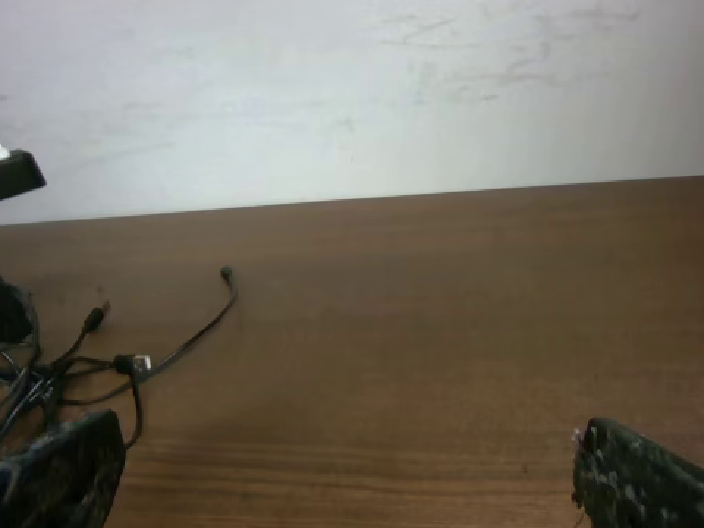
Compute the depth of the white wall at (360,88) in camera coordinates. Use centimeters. ~56.0 cm
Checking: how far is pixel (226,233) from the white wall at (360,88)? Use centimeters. ~23.7 cm
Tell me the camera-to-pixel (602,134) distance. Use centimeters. ~56.0 cm
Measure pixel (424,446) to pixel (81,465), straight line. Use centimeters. ~23.9 cm
